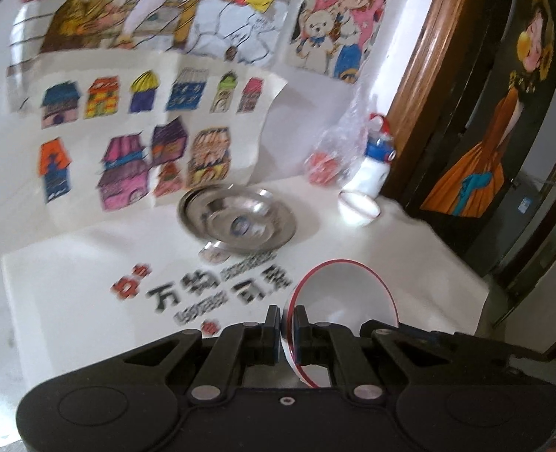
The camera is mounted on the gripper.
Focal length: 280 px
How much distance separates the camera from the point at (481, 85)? I'd estimate 63.7 cm.
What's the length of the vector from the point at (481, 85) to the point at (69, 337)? About 113.5 cm.
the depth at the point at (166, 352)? Somewhere near 8.1 cm.
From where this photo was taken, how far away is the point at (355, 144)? It's about 53.2 cm away.
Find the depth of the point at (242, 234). Maybe 38.8 cm.
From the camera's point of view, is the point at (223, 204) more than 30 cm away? yes
